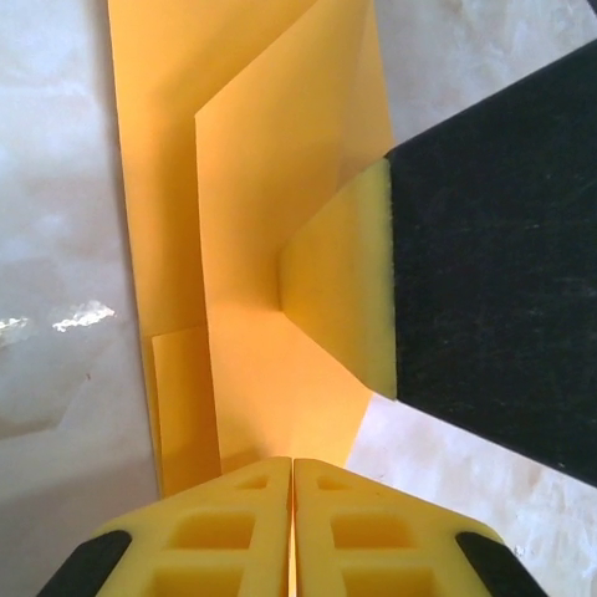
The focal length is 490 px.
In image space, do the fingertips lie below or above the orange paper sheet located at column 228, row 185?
Below
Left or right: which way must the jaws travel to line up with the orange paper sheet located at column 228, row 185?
Left
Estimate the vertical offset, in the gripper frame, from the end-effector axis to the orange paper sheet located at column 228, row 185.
Up by 4.9 cm
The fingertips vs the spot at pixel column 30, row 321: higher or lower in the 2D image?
Lower
